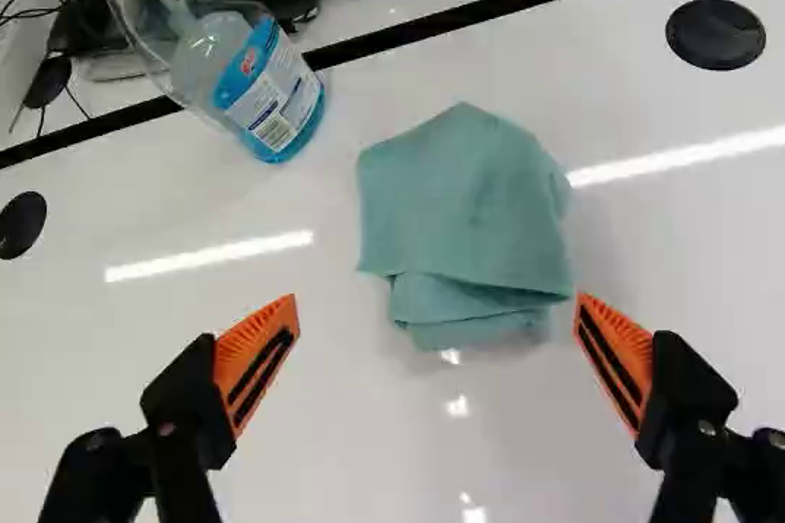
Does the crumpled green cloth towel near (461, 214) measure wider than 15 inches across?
no
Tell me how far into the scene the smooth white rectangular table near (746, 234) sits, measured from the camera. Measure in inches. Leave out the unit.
11.3
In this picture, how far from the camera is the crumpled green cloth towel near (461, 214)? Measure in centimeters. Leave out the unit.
27.4
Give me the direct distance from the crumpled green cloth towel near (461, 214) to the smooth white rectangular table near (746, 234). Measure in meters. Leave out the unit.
0.239
